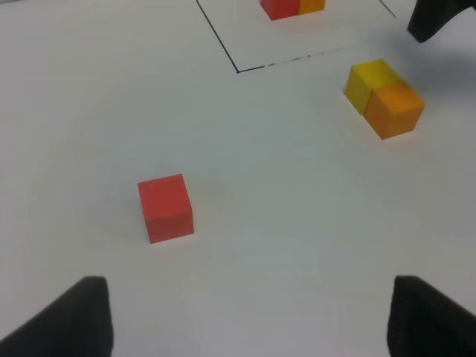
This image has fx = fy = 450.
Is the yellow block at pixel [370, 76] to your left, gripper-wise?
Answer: No.
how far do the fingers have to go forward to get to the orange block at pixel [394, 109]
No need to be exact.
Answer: 34 cm.
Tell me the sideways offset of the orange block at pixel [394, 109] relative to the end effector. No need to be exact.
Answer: Right: 15 cm.
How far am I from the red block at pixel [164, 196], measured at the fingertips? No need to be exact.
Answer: 27 cm.
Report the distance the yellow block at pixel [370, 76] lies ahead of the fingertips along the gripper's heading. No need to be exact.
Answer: 39 cm.
